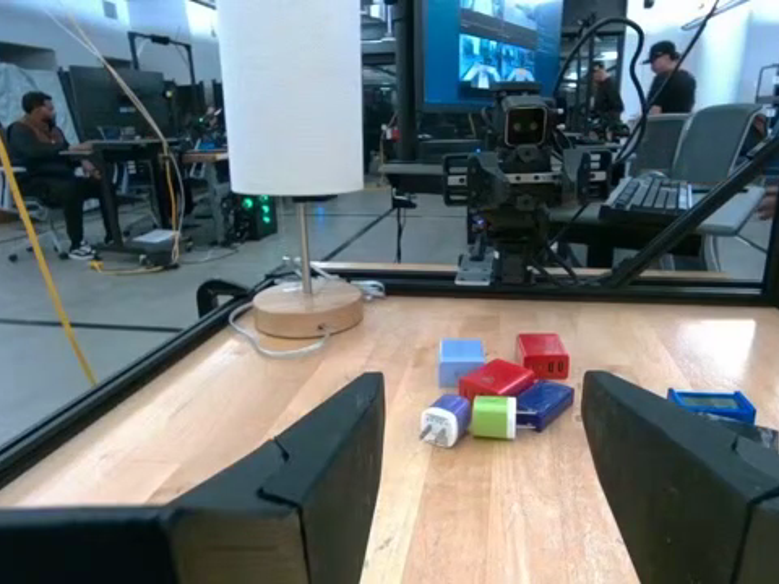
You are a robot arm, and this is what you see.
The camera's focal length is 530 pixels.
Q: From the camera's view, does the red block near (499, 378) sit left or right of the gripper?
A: right
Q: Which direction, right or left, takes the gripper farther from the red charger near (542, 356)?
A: left
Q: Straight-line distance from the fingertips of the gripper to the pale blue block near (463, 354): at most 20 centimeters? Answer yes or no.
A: No.
